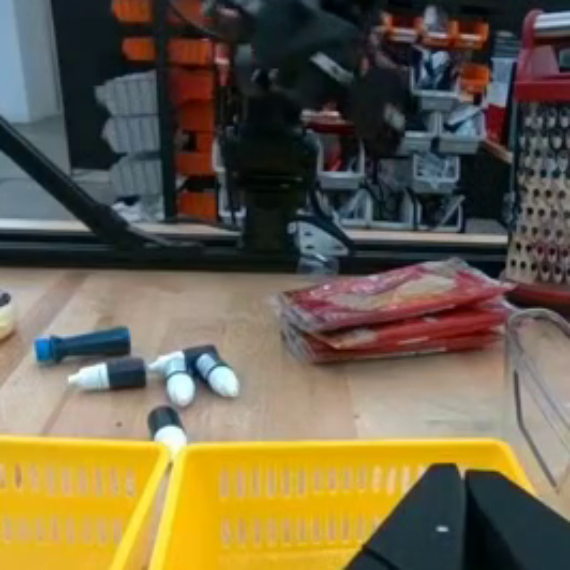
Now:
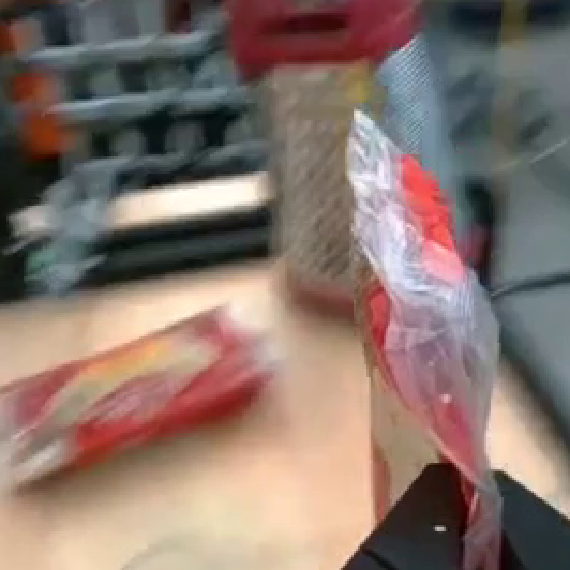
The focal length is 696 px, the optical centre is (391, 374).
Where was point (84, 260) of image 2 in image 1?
[334, 250]
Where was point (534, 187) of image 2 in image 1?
out of view
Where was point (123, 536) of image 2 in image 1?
[404, 398]
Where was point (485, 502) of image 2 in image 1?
on the gripper
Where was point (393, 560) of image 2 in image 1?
on the gripper
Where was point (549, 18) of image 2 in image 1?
out of view
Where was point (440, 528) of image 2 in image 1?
on the gripper
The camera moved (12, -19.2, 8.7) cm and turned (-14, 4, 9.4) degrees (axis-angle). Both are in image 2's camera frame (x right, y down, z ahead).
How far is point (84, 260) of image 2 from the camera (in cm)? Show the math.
Same point in image 1: (334, 250)
Lens distortion: small
Corrected for the turn = (334, 250) rotated by (14, -4, -9.4) degrees = (242, 78)
Shift in y = 78 - 260 = -182 px
Pixels from centre = 78 - 374 = -296 px
Depth = (focal length × move down - pixels from centre × move ahead) / shift = (696 × (-19.2) - (-296) × 8.7) / (-182) = (-13363.2 - (-2575.2)) / (-182) = -10788 / (-182) = 59.3 cm
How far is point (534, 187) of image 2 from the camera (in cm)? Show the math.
Same point in image 1: out of view, so can't triangulate
Depth ≈ 254.5 cm
